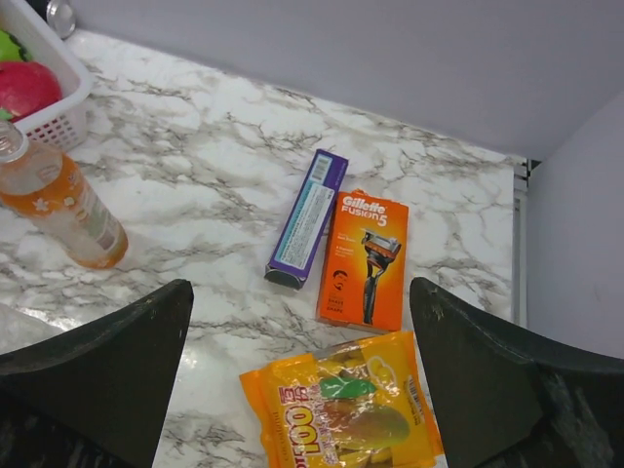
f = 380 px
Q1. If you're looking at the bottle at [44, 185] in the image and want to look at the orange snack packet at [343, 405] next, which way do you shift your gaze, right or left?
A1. Right

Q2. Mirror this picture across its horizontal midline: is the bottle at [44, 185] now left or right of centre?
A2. Left

